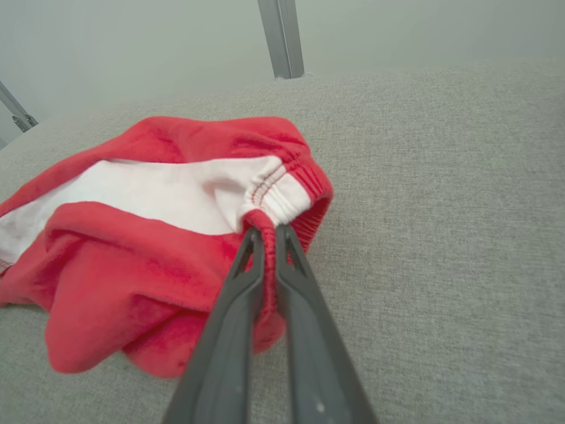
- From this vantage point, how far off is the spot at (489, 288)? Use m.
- About 0.15 m
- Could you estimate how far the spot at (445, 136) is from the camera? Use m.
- About 0.22 m
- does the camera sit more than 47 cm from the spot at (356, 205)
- No
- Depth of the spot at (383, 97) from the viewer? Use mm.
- About 280 mm
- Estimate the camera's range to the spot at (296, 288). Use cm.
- About 8 cm
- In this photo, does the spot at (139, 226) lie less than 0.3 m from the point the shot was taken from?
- Yes
